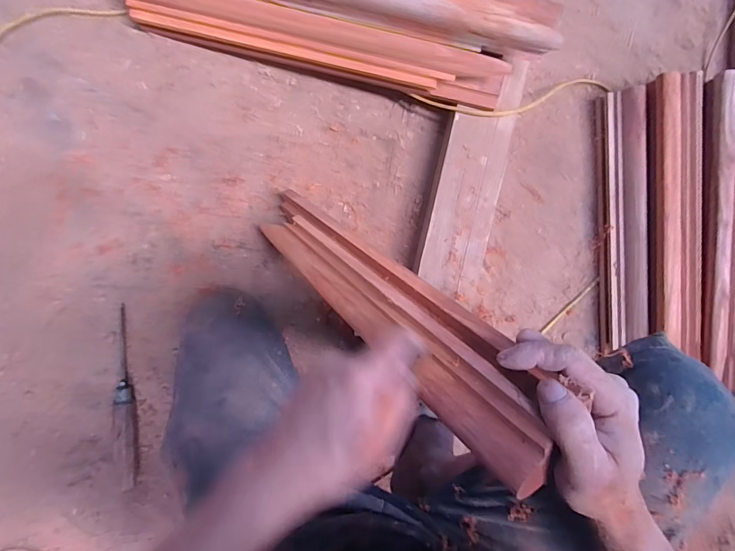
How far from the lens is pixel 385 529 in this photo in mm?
391

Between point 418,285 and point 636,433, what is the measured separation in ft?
0.673

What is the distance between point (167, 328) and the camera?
694 mm

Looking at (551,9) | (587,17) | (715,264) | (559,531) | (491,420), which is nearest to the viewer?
(491,420)

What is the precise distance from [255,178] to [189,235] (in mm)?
138

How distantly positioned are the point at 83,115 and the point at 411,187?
514mm

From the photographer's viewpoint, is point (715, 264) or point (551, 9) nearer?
point (551, 9)

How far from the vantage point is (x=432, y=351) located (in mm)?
335

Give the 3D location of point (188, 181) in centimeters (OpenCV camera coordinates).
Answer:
(-27.7, -14.6, 67.4)

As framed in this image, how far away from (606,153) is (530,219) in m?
0.170

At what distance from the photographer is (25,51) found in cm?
65.4

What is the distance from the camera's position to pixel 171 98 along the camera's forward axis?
664 mm

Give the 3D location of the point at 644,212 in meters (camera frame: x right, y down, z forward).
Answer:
(0.465, -0.105, 0.658)

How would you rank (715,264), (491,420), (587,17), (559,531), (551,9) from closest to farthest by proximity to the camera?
(491,420)
(559,531)
(551,9)
(715,264)
(587,17)

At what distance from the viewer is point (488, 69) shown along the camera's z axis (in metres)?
0.574

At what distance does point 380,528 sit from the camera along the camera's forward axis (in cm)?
39.1

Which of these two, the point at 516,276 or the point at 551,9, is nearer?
the point at 551,9

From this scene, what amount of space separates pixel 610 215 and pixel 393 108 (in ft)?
1.371

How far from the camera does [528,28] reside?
51.0cm

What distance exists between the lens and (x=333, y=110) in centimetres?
68.2

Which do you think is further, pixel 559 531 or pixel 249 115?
pixel 249 115

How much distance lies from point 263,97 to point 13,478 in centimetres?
71.4

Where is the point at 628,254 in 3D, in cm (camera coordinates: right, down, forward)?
(45.0, -3.5, 67.8)
